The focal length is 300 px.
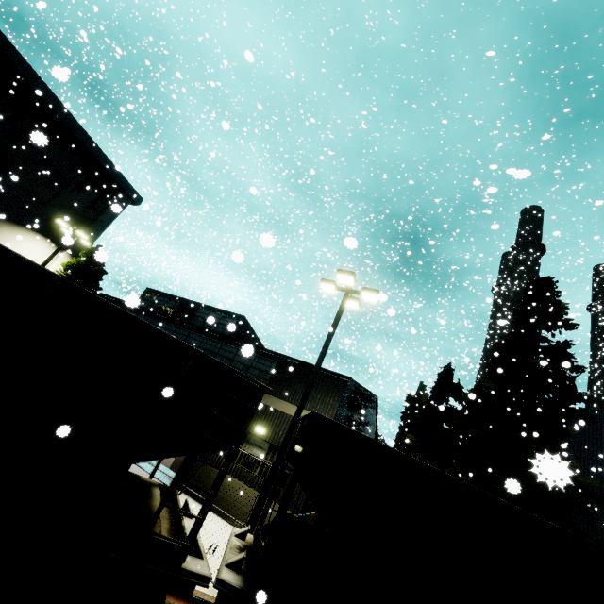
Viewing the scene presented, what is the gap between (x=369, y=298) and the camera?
1194 centimetres

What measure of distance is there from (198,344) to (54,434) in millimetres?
14683

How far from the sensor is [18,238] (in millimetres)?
4789

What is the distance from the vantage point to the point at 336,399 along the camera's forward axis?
14594 millimetres

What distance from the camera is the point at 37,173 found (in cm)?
1950

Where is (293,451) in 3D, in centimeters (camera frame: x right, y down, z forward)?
(-18, 336, 679)

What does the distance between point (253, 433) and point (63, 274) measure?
15629 millimetres

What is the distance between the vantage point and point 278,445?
14.1 meters

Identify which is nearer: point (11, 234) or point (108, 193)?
point (11, 234)

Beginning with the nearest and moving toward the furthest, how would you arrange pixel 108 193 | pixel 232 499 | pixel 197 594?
pixel 197 594, pixel 232 499, pixel 108 193

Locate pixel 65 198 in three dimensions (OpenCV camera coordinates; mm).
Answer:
(-16488, -7207, 21062)

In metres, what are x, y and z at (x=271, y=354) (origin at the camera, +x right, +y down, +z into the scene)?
(-1.71, 2.91, 16.80)

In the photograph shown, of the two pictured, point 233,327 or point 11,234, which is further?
point 11,234

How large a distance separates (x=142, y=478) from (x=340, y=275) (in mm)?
8429

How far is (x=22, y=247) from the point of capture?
19.5m

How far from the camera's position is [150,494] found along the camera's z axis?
19.7 ft

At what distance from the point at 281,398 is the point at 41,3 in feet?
47.9

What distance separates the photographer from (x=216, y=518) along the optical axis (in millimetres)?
12891

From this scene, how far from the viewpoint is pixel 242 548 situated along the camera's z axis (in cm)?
624

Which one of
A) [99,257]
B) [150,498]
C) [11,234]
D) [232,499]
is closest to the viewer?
[99,257]

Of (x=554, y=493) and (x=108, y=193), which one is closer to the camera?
(x=554, y=493)

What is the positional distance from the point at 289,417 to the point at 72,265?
16435mm

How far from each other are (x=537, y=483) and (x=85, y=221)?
3281 cm
